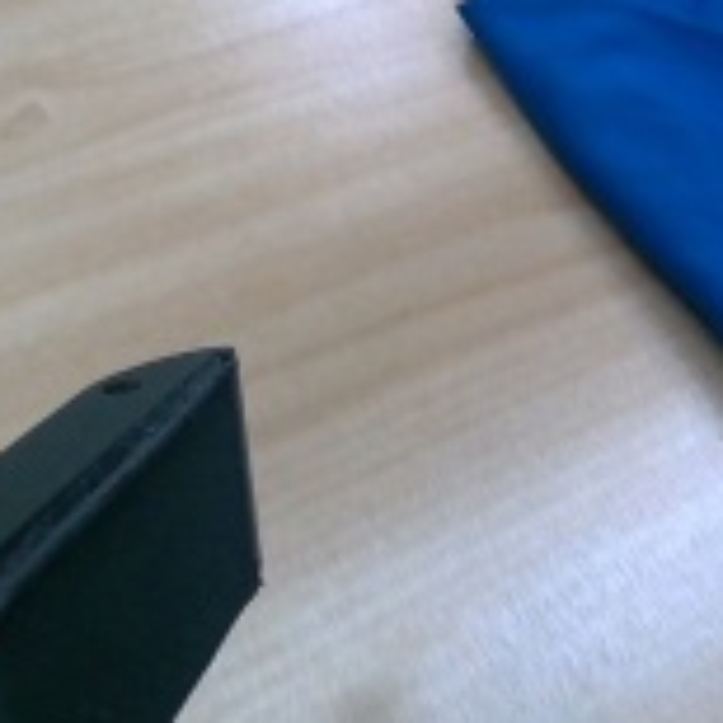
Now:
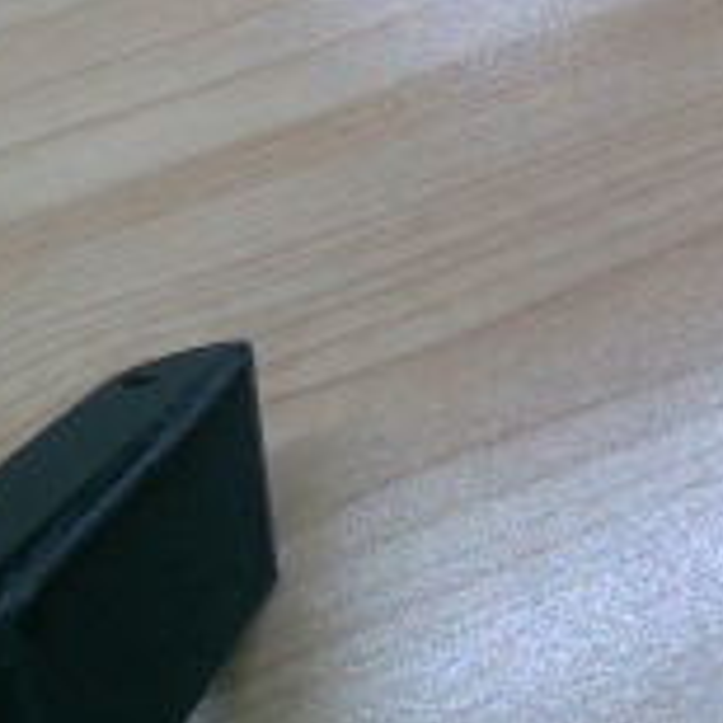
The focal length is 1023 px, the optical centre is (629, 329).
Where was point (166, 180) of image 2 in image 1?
out of view
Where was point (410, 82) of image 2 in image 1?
out of view
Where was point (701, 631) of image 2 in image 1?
[328, 166]
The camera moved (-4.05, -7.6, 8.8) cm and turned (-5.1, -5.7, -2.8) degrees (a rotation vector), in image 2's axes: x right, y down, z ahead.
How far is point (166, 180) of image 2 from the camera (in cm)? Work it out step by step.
Match in image 1: out of view, so can't triangulate
Depth by eye ≈ 12.0 cm
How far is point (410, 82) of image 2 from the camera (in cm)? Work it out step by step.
Match in image 1: out of view, so can't triangulate
Depth by eye ≈ 12.7 cm
